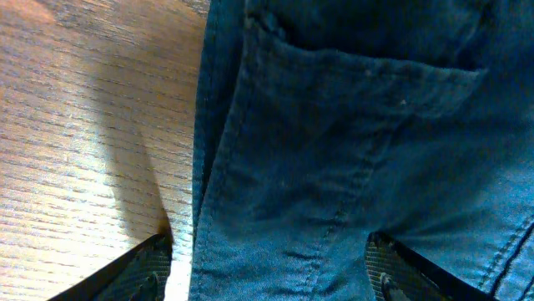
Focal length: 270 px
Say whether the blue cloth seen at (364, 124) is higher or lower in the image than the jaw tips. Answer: higher
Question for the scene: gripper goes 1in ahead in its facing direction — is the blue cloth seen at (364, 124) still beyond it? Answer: no
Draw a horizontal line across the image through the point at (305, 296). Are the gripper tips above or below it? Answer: above
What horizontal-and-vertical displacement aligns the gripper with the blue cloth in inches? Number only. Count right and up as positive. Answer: 1.2, 1.6
